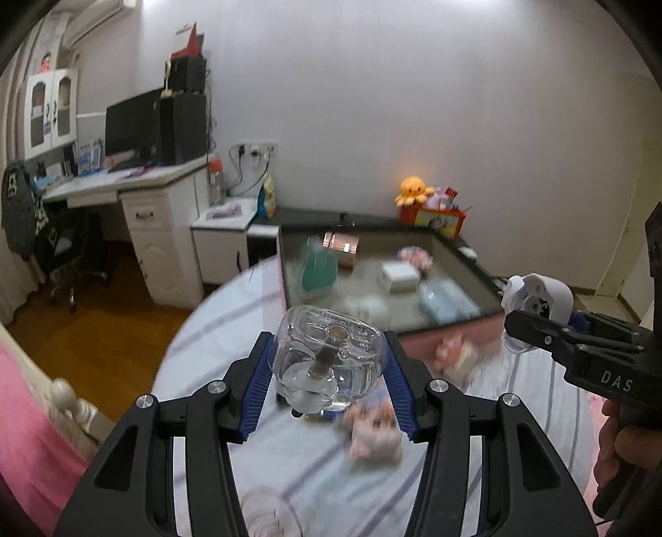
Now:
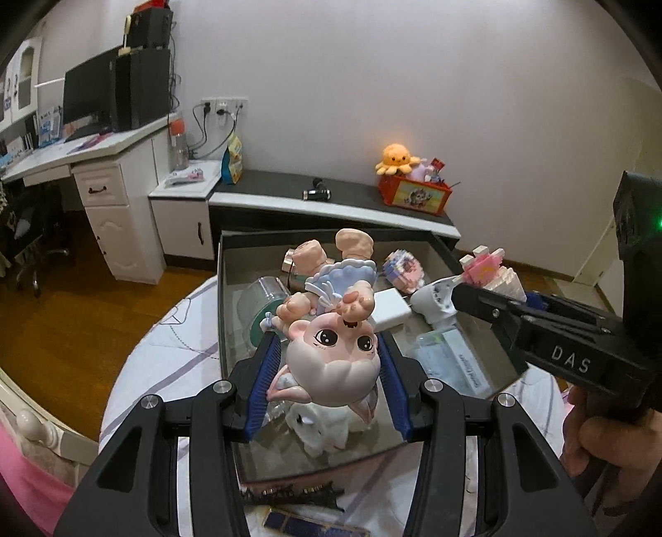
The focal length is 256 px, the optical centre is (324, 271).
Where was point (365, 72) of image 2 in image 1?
[378, 114]
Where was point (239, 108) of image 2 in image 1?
[270, 151]
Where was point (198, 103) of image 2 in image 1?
[234, 145]
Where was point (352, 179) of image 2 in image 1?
[375, 212]
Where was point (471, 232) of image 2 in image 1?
[489, 253]
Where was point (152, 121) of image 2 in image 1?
[194, 159]
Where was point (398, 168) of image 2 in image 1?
[415, 199]
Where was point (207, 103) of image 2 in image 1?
[241, 146]
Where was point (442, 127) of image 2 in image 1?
[452, 157]
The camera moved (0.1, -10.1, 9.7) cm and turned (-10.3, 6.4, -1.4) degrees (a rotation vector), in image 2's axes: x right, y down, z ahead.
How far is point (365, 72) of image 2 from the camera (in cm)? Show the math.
In image 1: (378, 114)
Lens distortion: too large to triangulate
Depth ≈ 90.6 cm
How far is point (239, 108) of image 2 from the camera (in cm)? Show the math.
In image 1: (270, 151)
Lens distortion: too large to triangulate
Depth ≈ 100.2 cm
